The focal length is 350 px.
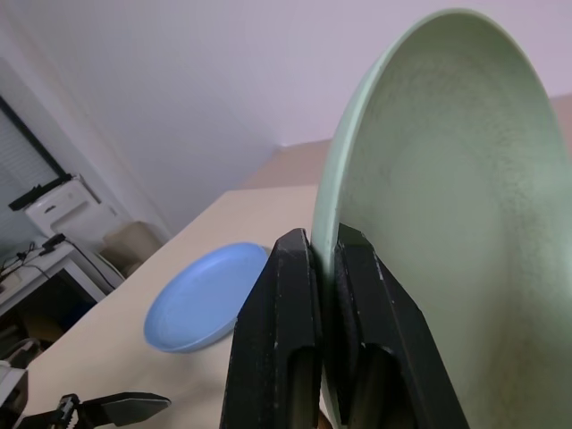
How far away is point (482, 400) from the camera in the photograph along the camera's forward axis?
0.144 meters

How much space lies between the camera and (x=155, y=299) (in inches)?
19.98

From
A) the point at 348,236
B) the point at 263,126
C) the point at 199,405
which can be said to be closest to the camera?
the point at 348,236

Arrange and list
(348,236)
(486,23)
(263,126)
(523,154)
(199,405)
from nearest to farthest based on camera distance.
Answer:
(348,236) → (486,23) → (523,154) → (199,405) → (263,126)

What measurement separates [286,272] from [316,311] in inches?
0.40

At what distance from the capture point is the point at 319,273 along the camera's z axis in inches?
3.04

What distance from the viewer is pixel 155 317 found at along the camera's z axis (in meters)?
0.481

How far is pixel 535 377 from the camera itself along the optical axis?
0.153 meters

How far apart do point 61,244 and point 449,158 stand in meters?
1.531

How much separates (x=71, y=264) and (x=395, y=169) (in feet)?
4.695

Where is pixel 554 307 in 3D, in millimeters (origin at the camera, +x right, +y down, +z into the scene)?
(132, 44, 168)

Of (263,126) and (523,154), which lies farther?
(263,126)

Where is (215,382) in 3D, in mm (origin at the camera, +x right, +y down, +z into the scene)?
(-66, 171, 358)

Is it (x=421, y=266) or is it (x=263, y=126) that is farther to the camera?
(x=263, y=126)

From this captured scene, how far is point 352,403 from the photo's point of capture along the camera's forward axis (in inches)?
2.59

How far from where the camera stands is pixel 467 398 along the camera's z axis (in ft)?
0.464

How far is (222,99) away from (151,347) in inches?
25.67

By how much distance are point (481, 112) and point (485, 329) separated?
3.91 inches

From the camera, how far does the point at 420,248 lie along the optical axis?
0.137 m

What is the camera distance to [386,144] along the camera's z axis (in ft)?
0.400

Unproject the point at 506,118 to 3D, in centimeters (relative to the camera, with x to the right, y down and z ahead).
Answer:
(10.7, -4.6, 16.6)
